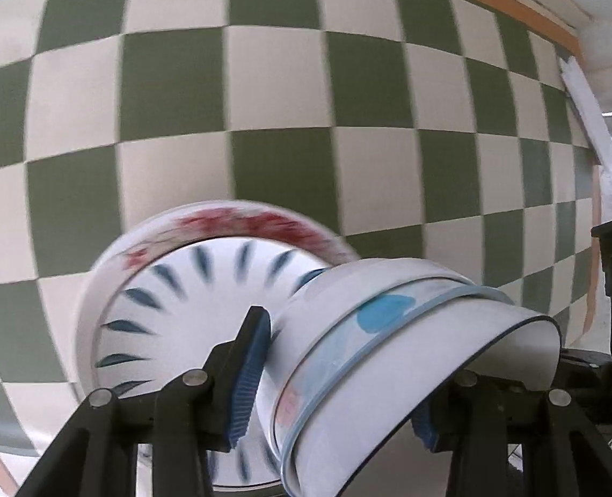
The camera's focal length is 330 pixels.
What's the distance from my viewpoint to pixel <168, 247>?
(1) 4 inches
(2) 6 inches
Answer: (2) 6 inches
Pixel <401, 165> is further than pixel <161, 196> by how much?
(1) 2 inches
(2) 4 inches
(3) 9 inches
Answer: (1) 2 inches
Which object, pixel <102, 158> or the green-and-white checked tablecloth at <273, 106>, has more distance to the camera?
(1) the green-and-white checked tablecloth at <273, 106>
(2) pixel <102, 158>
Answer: (1) the green-and-white checked tablecloth at <273, 106>
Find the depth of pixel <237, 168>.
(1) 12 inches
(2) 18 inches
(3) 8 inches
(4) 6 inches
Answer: (3) 8 inches
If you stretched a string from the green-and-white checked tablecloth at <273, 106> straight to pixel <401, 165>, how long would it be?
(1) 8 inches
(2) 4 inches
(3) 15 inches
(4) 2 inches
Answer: (2) 4 inches
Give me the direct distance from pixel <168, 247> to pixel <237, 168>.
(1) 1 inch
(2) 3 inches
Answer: (2) 3 inches
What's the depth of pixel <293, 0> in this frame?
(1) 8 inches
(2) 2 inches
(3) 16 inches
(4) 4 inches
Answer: (1) 8 inches
